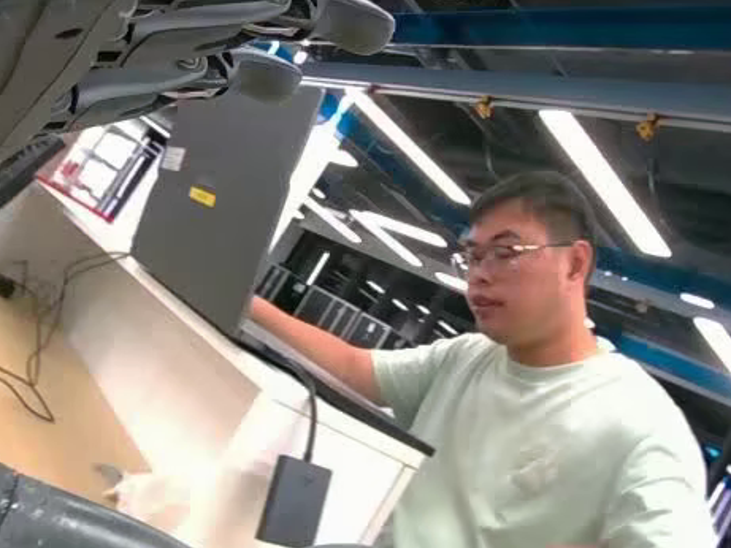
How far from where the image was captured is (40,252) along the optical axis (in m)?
1.765

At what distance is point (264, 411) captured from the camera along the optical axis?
584 mm

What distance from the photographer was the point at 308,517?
563 mm

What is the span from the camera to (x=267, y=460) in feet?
1.958
